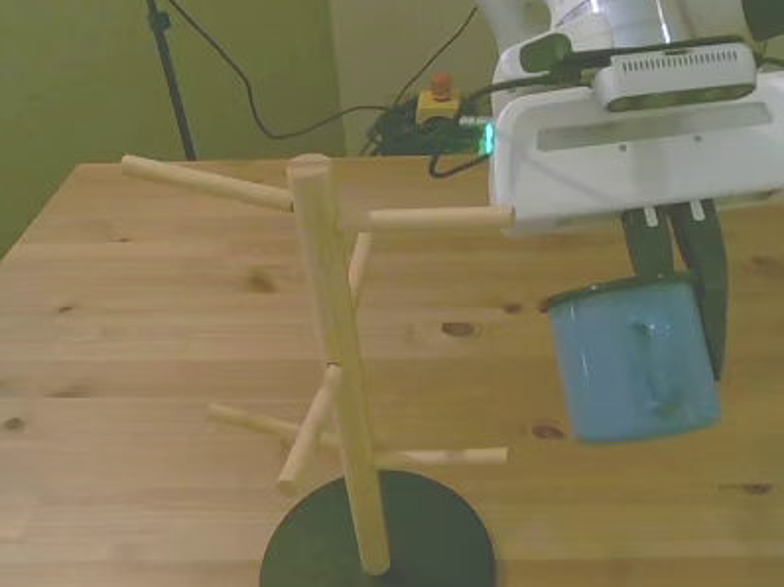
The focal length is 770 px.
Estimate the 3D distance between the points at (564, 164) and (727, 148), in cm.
9.5
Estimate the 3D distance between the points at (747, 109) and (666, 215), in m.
0.084
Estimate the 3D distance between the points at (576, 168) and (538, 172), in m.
0.021
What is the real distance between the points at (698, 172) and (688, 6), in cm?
10.3
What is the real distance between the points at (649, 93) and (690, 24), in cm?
4.8
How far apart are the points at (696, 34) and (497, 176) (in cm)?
14.8
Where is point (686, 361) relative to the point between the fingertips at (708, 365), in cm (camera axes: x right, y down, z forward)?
-1.0, -0.1, 0.6
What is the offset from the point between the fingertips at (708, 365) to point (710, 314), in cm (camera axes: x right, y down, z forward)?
0.1, -2.8, -0.1
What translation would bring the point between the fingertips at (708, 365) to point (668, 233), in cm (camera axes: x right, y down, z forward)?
-1.7, -7.1, 1.4
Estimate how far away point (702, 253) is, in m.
0.428
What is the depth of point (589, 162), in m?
0.438
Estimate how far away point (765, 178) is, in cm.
43.8
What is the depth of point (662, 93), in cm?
44.7
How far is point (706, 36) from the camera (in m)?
0.531
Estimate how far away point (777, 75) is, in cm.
45.9
